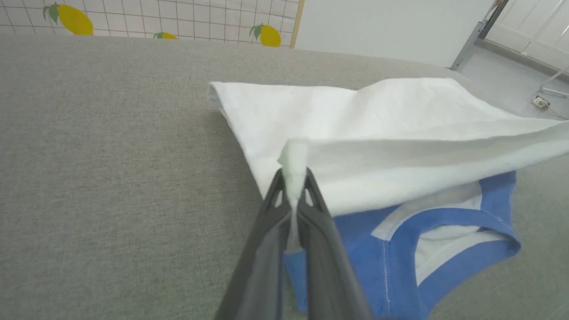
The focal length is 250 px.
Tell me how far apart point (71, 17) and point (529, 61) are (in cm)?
382.1

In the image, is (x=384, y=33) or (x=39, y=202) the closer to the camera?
(x=39, y=202)

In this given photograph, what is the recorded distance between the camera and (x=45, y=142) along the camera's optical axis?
18.5cm

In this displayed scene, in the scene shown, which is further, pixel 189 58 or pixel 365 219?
pixel 189 58

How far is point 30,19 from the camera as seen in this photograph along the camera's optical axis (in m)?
0.664

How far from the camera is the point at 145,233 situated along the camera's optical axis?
15.7cm

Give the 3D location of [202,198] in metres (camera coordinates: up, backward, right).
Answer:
(-0.028, -0.181, -0.059)

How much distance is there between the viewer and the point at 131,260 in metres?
0.146

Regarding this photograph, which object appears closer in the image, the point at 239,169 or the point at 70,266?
the point at 70,266

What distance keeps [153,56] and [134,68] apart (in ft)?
0.126

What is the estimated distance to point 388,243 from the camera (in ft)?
0.623

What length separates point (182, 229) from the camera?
0.164 m

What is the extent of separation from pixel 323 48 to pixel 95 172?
1185 millimetres

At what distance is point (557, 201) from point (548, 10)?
352.8 centimetres

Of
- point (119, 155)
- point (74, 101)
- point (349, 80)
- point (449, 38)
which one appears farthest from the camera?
point (449, 38)

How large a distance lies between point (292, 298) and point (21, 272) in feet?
0.500

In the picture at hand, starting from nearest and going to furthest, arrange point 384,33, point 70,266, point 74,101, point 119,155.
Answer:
point 70,266, point 119,155, point 74,101, point 384,33

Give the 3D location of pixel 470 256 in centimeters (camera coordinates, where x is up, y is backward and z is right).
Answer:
(-7.9, -19.9, 15.2)

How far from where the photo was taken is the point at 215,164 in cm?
20.3

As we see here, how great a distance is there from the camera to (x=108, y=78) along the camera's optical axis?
0.256m

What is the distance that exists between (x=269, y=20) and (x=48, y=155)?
85.5 centimetres

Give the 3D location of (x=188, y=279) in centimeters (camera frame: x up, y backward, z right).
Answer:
(-7.1, -14.7, -5.7)

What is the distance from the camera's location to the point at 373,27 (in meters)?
1.186
